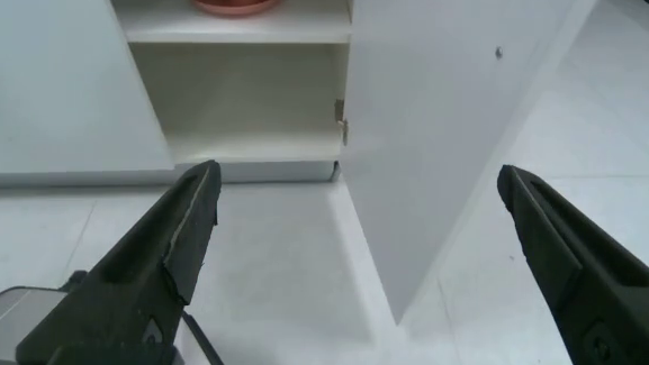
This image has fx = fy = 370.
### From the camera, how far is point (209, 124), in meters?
Around 0.865 m

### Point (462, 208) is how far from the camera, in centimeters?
Around 34.6 cm

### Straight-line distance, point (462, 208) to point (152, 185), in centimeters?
Around 79.8 cm

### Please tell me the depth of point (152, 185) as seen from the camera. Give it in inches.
Around 36.0 in

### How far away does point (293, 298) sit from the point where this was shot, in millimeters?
Around 740 mm

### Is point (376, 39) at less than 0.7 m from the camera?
Yes

